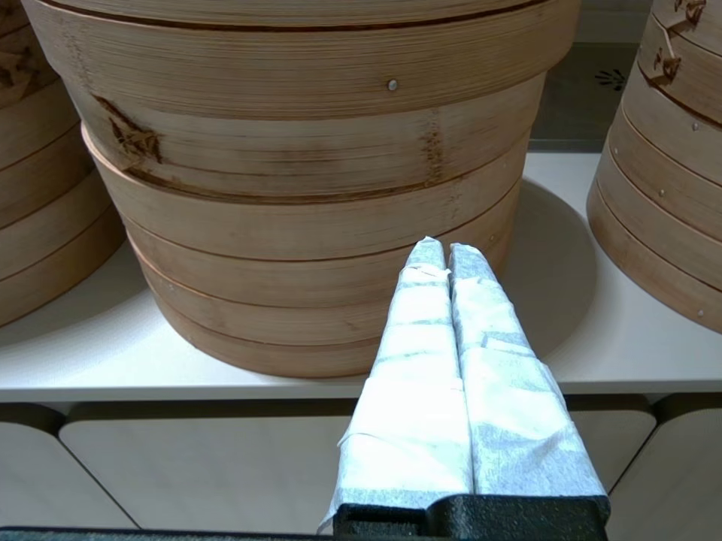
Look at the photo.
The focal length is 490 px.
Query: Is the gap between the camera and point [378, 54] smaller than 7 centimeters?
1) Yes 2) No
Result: 2
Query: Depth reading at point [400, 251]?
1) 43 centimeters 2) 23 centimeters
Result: 2
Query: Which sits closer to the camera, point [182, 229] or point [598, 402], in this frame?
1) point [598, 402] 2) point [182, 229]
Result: 2
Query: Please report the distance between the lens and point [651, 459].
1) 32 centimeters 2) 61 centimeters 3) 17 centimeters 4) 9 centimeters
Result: 1
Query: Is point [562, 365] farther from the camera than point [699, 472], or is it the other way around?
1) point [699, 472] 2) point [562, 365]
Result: 1
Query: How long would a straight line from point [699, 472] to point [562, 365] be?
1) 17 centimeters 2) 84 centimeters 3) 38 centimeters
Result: 1
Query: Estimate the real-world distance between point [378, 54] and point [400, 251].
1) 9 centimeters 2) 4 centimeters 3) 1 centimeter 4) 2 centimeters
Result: 1
